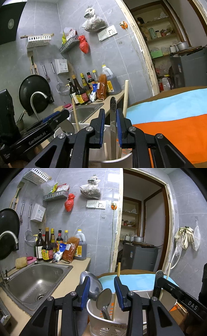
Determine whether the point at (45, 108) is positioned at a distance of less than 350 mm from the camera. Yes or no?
no
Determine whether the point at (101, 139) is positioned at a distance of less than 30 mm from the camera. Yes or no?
no
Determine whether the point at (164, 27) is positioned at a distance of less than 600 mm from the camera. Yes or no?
no
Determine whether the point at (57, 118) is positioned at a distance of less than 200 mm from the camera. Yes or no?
yes
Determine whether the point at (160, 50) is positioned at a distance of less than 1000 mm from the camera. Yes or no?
no
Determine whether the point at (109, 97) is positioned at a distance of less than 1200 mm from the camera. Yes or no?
yes
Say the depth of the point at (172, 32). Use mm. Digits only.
1223
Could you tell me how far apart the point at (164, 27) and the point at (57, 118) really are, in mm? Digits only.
2199
